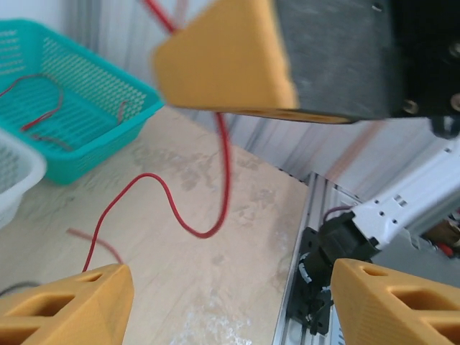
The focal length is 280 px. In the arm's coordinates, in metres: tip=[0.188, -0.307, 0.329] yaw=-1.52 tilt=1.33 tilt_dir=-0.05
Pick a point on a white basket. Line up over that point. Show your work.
White basket: pixel (23, 165)
Where the gripper would land: below the picture
Error right in the picture: about -0.193 m
Error up in the picture: about 0.219 m
Picture right, in the arm's axes = (cos(yaw), sin(yaw)) = (cos(-1.52), sin(-1.52)) = (0.051, -0.999)
Picture up, in the arm's axes = (-sin(yaw), cos(yaw)) = (0.999, 0.051)
Move = error right * picture right + error up * picture up = -0.193 * (0.051, -0.999) + 0.219 * (0.999, 0.051) = (0.209, 0.204) m
Goal = tip + move = (0.188, -0.307) + (0.209, 0.204) = (0.397, -0.103) m
Distance to move = sqrt(0.209^2 + 0.204^2) = 0.292 m
Already lined up (within 0.02 m)? 0.292 >= 0.02, so no
